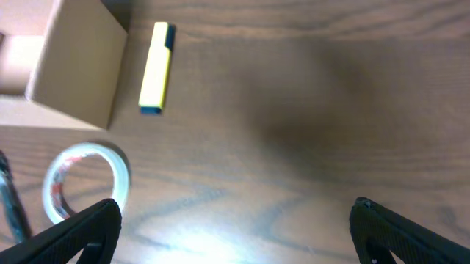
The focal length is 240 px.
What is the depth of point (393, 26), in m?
0.27
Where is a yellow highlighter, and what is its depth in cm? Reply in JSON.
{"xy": [157, 67], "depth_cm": 27.4}
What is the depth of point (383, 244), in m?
0.08
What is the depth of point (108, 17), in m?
0.26
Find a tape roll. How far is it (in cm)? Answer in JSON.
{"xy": [59, 212], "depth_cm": 25.9}
